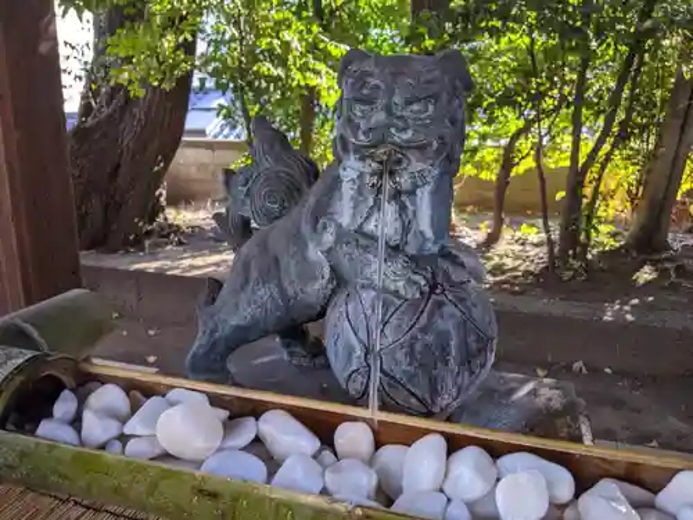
The z-distance from the camera to the white pebble seen at (x=546, y=469) is one hundred fourteen centimetres.
The estimated distance from the white pebble seen at (x=546, y=469) to the water stream seen at (x=380, y=293) is thirty-two centimetres.
The camera's distance to pixel (x=258, y=319) comes out to one hundred forty centimetres.
The water stream is at a depth of one hundred thirty-three centimetres.
The camera sees pixel (x=79, y=345) at a depth of one hundred forty-two centimetres.
